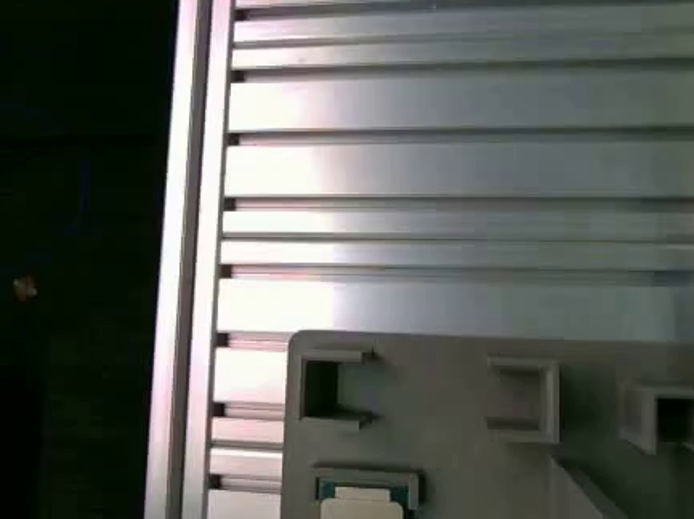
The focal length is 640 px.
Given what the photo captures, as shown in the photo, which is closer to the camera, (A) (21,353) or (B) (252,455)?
(B) (252,455)

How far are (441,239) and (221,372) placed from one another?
0.479 feet

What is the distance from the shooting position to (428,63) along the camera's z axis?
362 mm

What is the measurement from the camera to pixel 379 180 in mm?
361

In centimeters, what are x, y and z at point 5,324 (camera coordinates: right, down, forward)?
(-67.2, 12.8, 125.6)

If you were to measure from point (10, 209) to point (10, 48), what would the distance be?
351 millimetres

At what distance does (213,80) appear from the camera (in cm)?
38.4

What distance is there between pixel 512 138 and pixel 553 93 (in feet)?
0.112

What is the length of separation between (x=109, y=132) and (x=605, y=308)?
1155mm

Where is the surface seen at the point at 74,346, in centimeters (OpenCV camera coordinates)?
(-52.6, 16.8, 123.2)

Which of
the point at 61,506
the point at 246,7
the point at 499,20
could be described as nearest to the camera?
the point at 499,20

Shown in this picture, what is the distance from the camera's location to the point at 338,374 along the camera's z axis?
0.349 meters

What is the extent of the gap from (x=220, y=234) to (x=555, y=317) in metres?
0.196

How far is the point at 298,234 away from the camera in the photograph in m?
0.369

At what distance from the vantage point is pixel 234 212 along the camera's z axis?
1.235ft

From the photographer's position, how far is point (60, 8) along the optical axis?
4.356 feet

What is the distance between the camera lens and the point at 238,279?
371 millimetres

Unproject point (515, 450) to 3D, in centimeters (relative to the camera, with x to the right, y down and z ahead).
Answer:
(8.8, 10.0, 33.0)

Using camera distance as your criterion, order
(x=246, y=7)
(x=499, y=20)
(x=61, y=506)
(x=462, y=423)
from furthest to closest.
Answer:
(x=61, y=506) > (x=246, y=7) > (x=499, y=20) > (x=462, y=423)

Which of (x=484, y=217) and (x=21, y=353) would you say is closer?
(x=484, y=217)

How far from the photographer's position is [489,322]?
0.343 meters

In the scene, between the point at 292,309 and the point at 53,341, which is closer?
the point at 292,309

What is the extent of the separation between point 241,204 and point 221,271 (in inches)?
1.64
